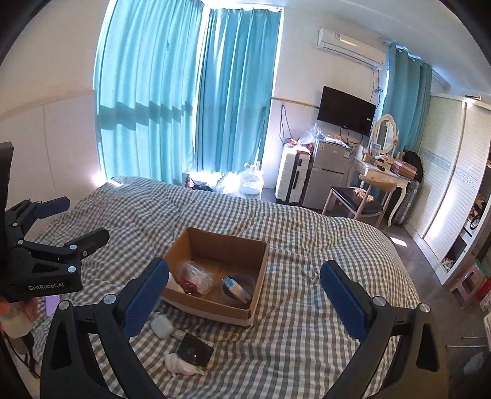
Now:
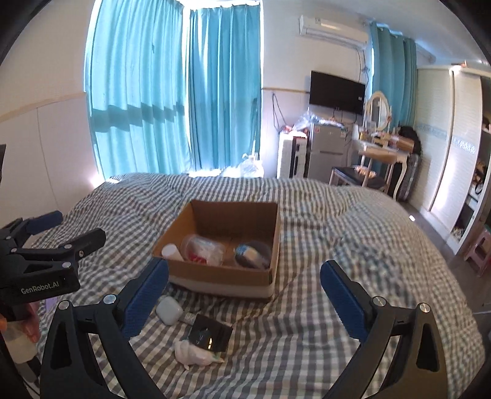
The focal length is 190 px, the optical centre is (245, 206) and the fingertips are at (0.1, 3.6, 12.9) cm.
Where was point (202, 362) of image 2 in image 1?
[187, 372]
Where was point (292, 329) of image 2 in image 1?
[262, 357]
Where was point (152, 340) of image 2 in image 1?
[147, 351]
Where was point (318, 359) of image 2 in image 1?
[278, 385]
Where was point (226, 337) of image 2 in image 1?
[208, 355]
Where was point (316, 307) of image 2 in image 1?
[285, 341]
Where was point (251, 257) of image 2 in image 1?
[236, 292]
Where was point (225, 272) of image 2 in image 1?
[212, 305]
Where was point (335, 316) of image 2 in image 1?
[298, 351]
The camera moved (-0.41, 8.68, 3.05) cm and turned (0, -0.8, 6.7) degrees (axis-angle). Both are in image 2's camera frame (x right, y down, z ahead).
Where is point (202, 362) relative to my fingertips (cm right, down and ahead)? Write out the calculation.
In image 1: (187, 372)
Lens distortion: too large to triangulate
Depth ≈ 20.0 cm
Right of the camera ≈ -6.2 cm
Down from the camera ≈ 22.6 cm
Offset = (right, down, depth) - fingertips = (-6.2, 22.6, 20.0) - (0.1, 3.6, 12.9) = (-6.3, 19.0, 7.1) cm
Between the fingers? no
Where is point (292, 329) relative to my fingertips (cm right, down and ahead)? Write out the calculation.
In image 1: (262, 357)
Lens distortion: too large to triangulate
Depth ≈ 24.0 cm
Right of the camera ≈ 7.3 cm
Down from the camera ≈ 19.0 cm
Offset = (right, down, depth) - fingertips = (7.3, 19.0, 24.0) - (0.1, 3.6, 12.9) = (7.2, 15.4, 11.1) cm
Between the fingers? no
